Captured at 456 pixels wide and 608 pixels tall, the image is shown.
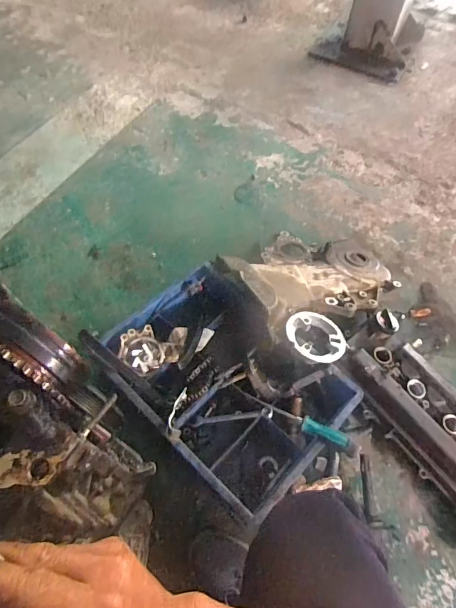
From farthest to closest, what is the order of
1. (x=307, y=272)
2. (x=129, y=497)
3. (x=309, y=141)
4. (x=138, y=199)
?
(x=309, y=141), (x=138, y=199), (x=307, y=272), (x=129, y=497)

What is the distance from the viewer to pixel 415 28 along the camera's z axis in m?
1.575

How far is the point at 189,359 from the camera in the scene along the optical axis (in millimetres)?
784

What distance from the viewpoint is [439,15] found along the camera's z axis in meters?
1.780

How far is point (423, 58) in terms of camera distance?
165.0 centimetres

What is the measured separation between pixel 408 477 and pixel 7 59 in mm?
1623

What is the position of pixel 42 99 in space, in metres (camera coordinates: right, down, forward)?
(-0.578, -0.639, 1.298)

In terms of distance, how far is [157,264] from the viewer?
1.006 m

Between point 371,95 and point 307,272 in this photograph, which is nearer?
point 307,272

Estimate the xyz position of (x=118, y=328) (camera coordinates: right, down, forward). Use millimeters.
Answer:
(-215, 47, 813)

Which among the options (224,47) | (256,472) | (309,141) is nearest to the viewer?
(256,472)

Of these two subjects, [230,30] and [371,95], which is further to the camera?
[230,30]

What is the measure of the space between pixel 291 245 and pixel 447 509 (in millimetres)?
637

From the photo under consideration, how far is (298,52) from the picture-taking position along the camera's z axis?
4.843 ft

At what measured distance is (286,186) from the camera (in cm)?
118.0

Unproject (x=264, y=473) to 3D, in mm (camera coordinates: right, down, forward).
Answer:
(69, 317, 778)

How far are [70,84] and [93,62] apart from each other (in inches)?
4.61

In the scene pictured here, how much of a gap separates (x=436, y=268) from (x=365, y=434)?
50.2cm

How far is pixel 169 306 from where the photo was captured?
2.784 ft

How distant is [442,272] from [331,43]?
994mm

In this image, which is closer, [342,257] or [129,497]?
[129,497]

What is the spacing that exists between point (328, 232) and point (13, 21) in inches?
54.39

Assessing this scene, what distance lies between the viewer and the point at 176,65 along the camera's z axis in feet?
4.773
